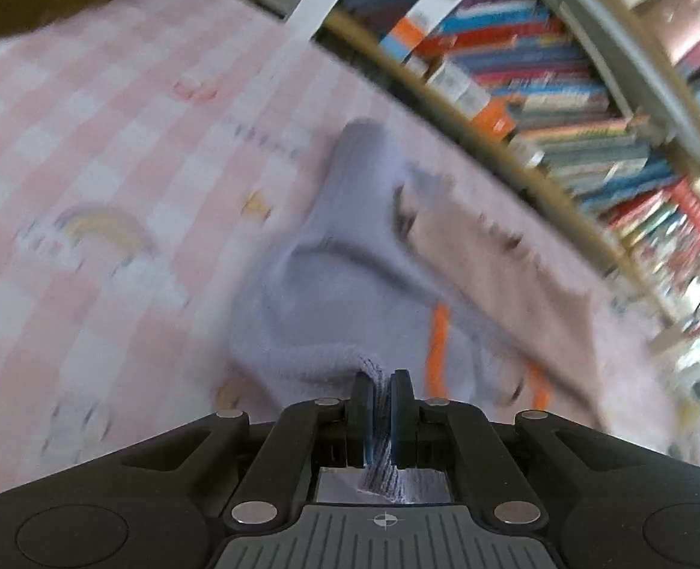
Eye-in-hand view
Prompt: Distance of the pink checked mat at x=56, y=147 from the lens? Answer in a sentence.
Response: The camera sees the pink checked mat at x=56, y=147 at a depth of 0.226 m.

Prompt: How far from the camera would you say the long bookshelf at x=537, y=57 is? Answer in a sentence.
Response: Seen from the camera, the long bookshelf at x=537, y=57 lies at a depth of 0.570 m.

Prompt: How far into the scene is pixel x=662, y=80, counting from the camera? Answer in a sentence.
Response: The distance between the lens and pixel x=662, y=80 is 0.558 m.

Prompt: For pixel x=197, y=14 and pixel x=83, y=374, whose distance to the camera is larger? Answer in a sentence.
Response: From the camera's viewpoint, the farther of pixel x=197, y=14 and pixel x=83, y=374 is pixel x=197, y=14.

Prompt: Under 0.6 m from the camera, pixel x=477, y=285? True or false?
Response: True.

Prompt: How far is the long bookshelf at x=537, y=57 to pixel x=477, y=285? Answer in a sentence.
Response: From the long bookshelf at x=537, y=57 to pixel x=477, y=285 it is 0.426 m.

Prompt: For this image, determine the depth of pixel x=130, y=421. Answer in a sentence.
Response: Measured from the camera, pixel x=130, y=421 is 0.180 m away.

